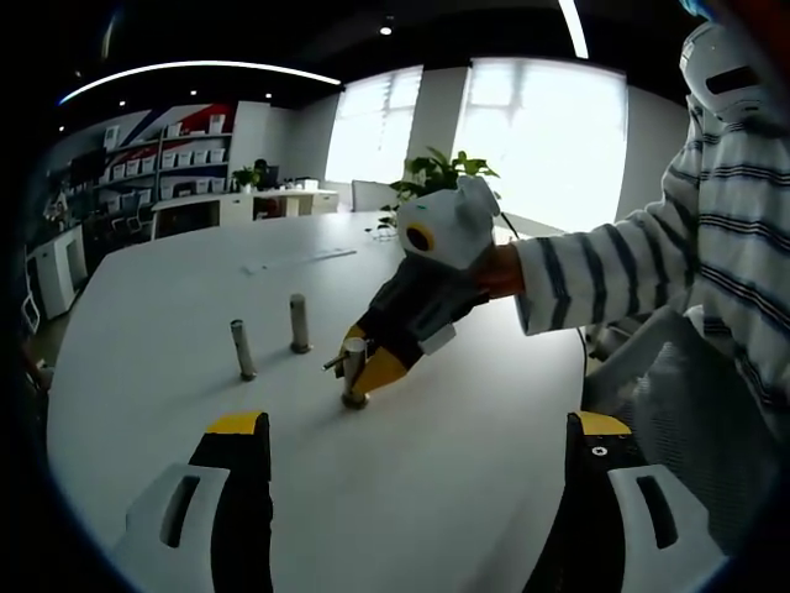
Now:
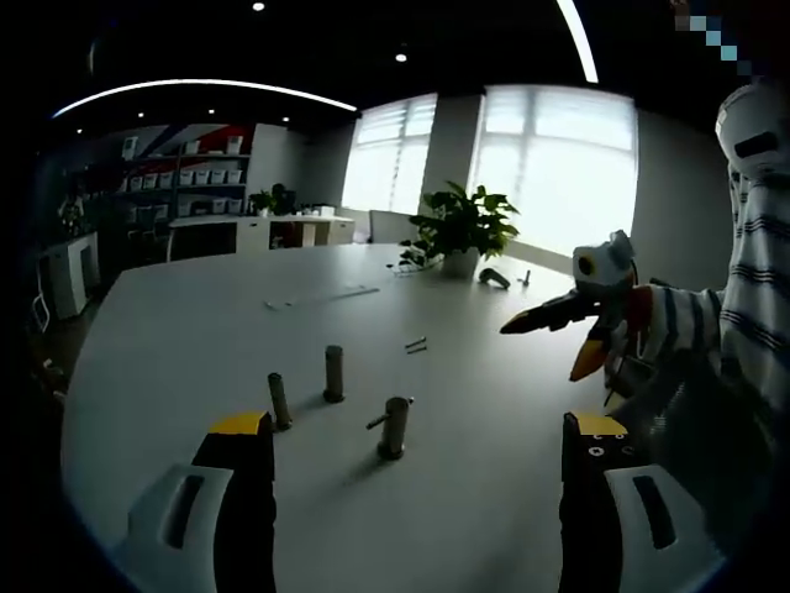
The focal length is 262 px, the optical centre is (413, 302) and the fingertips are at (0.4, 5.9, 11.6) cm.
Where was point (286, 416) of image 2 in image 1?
[251, 368]
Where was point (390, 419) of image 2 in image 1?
[351, 365]
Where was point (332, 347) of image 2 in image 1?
[296, 296]
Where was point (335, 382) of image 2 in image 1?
[300, 332]
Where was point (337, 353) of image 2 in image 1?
[300, 301]
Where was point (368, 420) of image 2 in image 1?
[326, 362]
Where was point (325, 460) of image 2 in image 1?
[287, 409]
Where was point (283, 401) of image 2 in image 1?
[246, 351]
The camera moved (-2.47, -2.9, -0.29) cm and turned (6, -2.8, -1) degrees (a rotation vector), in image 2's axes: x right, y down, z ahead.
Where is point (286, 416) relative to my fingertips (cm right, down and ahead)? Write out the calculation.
In image 1: (251, 368)
Lens distortion: too large to triangulate
Depth ≈ 21.9 cm
Right of the camera ≈ -12.4 cm
Down from the camera ≈ 11.3 cm
From the fingertips = (right, down, depth) - fingertips = (-12.4, 11.3, 21.9) - (0.4, 5.9, 11.6) = (-12.8, 5.4, 10.3) cm
Between the fingers? no
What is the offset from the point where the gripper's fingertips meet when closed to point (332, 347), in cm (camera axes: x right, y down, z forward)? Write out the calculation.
In image 1: (296, 296)
Lens distortion: too large to triangulate
Depth ≈ 26.7 cm
Right of the camera ≈ -8.6 cm
Down from the camera ≈ 4.8 cm
From the fingertips = (right, down, depth) - fingertips = (-8.6, 4.8, 26.7) - (0.4, 5.9, 11.6) = (-9.0, -1.1, 15.1) cm
Between the fingers? no
